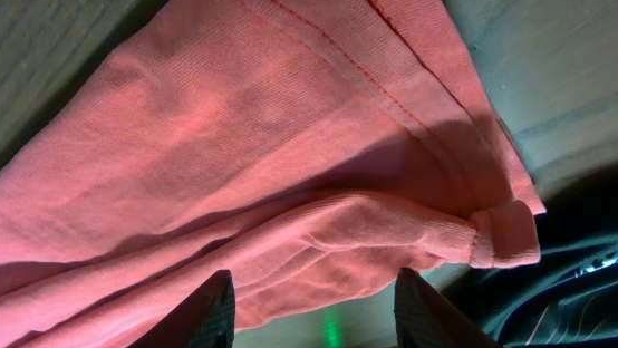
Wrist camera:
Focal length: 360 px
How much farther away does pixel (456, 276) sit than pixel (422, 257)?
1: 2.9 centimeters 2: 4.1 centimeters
1
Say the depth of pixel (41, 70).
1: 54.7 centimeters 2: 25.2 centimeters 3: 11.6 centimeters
3
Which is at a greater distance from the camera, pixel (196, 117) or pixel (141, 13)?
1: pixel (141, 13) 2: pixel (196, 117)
2
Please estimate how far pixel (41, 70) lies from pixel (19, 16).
1.7 centimeters
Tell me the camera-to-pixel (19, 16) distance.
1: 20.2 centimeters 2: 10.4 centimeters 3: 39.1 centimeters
2
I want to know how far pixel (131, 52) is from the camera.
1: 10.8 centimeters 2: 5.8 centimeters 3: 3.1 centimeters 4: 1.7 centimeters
1
